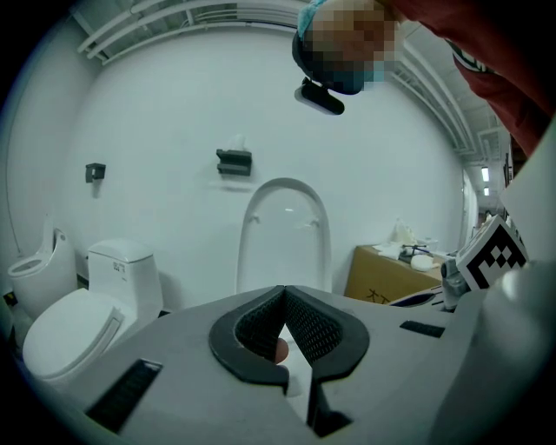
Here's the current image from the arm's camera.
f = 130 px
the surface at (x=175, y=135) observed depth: 52.9 cm.
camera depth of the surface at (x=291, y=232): 50.9 cm.
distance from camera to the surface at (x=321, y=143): 69.3 cm.
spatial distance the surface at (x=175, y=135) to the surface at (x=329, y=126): 91.3 cm.
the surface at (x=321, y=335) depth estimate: 6.2 cm.
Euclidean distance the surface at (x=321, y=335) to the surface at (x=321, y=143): 84.9 cm.
